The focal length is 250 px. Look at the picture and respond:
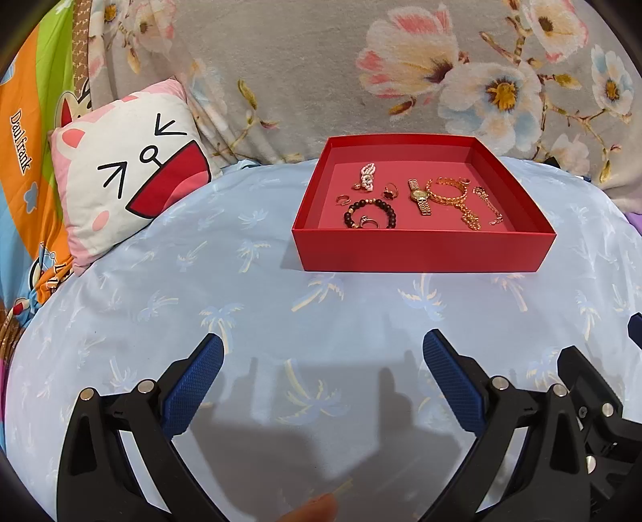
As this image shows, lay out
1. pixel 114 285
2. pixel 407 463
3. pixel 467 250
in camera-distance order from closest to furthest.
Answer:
pixel 407 463
pixel 467 250
pixel 114 285

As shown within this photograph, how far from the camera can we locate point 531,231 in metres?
0.18

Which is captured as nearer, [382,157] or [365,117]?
[382,157]

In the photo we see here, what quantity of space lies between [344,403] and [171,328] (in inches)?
6.28

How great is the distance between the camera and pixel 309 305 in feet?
0.63

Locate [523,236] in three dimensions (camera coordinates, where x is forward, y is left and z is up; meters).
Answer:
(0.152, -0.167, 0.020)

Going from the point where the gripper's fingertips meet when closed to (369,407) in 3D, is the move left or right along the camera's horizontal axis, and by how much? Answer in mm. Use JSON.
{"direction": "right", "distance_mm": 28}

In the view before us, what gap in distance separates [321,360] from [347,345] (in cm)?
2.1

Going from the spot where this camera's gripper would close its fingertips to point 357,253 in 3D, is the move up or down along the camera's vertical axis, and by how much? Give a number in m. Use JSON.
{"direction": "up", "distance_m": 0.040}

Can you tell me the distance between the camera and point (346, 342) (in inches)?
6.36

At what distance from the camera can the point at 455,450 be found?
0.09 meters

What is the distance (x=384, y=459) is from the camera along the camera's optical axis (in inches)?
3.79

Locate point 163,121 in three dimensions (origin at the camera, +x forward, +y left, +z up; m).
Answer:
(0.350, 0.306, 0.269)

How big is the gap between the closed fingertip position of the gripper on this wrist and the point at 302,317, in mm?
56

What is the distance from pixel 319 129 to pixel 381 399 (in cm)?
45.3

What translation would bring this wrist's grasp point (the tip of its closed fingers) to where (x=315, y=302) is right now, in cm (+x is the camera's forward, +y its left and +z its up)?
(6.4, 0.4, 0.1)

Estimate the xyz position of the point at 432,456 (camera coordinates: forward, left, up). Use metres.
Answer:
(0.091, -0.060, -0.105)

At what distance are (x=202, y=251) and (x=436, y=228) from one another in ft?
0.89

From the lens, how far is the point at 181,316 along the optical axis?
19.6cm

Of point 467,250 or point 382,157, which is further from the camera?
point 382,157

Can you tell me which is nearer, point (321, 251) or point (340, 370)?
point (340, 370)

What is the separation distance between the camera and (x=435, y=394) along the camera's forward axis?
0.12 metres

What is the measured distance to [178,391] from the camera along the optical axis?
6.3 centimetres

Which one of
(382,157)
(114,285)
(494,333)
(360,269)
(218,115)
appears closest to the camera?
(494,333)

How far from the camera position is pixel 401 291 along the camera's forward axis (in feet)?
0.63

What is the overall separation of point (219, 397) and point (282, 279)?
11.8 cm

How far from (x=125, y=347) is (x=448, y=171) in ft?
1.51
